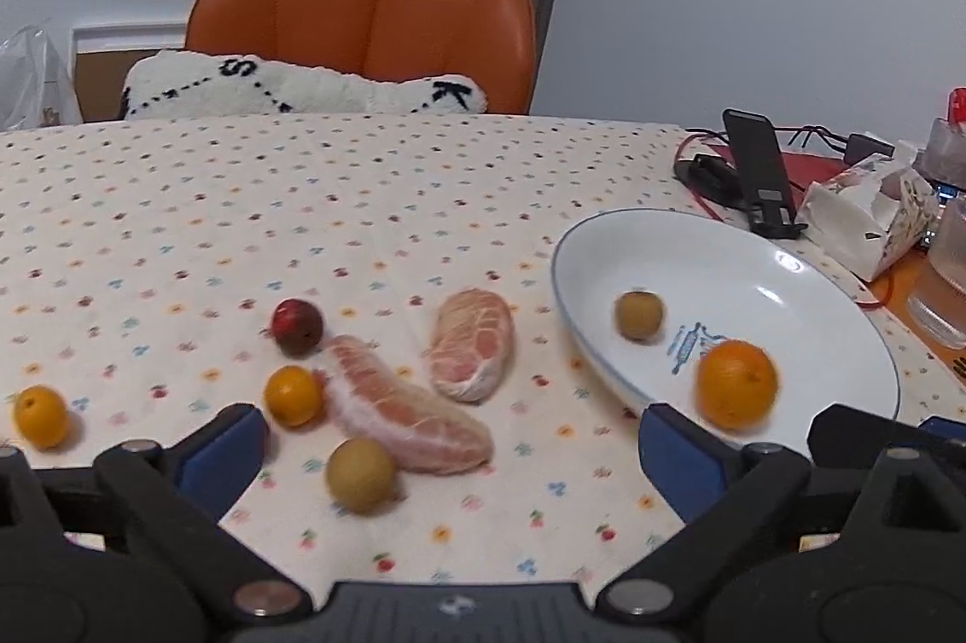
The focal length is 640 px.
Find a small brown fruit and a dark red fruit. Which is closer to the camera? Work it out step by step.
Small brown fruit: pixel (637, 315), depth ≈ 33.0 cm
Dark red fruit: pixel (296, 327), depth ≈ 28.6 cm
Comparison: 28.6 < 33.0
Closer to the camera: dark red fruit
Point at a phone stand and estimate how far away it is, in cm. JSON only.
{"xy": [764, 182], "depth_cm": 50.4}
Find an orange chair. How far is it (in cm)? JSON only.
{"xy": [366, 20], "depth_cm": 85.1}
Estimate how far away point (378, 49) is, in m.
0.86
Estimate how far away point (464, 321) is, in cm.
31.3
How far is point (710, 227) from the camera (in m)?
0.40
